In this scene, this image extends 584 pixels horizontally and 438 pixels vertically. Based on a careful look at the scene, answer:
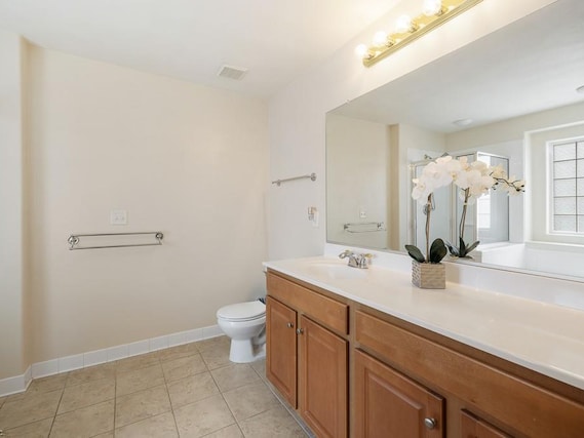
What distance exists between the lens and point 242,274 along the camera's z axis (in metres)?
2.82

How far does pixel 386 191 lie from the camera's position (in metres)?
1.68

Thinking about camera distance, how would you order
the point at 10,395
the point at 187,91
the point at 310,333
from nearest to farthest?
the point at 310,333 → the point at 10,395 → the point at 187,91

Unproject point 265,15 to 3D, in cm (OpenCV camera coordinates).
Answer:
(-16, -120, 166)

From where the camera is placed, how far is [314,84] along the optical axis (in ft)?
7.24

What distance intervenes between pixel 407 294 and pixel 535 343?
1.48 feet

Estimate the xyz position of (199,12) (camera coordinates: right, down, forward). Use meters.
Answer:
(-0.54, -1.20, 1.64)

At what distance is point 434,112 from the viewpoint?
1.42 m

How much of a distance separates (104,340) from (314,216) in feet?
6.35

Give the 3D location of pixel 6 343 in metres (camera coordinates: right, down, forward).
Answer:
(-1.84, 0.80, 1.83)

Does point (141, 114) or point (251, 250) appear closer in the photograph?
point (141, 114)

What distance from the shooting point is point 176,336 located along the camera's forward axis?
2.51m

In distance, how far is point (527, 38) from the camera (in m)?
1.07

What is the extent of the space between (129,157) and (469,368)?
2.55 m

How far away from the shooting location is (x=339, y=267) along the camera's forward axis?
5.80 ft

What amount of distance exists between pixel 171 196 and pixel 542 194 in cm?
246

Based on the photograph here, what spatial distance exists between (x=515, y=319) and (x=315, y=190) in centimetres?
153

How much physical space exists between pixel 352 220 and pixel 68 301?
2187 millimetres

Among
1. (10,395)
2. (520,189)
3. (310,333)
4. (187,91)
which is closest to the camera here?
(520,189)

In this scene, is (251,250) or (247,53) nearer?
(247,53)

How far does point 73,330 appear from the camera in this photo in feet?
6.99

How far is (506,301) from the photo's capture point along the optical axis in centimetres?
105

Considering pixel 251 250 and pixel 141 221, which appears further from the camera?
pixel 251 250
